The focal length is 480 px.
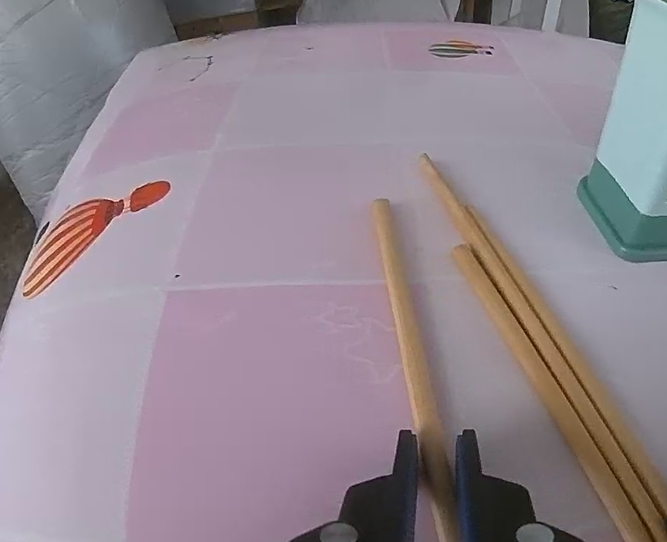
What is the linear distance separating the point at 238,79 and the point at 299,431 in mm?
263

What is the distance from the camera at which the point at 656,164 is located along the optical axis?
0.474ft

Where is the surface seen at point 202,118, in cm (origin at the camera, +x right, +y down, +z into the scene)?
(-8.3, -9.4, 27.5)

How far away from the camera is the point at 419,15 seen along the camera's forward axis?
1313 millimetres

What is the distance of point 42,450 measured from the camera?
0.13m

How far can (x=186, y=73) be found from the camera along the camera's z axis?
0.34 meters

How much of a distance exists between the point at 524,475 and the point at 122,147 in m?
0.27

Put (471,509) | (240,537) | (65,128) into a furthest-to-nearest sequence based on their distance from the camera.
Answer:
(65,128) → (240,537) → (471,509)

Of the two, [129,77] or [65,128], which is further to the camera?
[65,128]

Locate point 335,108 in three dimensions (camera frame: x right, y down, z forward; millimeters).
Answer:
(-2, -95, 268)

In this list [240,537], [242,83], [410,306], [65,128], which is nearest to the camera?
[240,537]

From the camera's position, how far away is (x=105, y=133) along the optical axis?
291mm

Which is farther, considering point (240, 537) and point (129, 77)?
point (129, 77)

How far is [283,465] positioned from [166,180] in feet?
0.53

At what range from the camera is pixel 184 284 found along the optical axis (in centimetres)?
17.7

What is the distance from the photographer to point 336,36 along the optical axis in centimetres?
36.9

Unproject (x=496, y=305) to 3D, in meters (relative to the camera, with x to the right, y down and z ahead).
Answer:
(0.055, 0.011, 0.155)

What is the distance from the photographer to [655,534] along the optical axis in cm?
9.2

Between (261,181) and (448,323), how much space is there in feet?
0.38

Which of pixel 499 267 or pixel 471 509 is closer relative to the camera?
pixel 471 509

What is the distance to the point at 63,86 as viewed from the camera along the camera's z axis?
72.7cm

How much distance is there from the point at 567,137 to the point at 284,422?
0.22 m
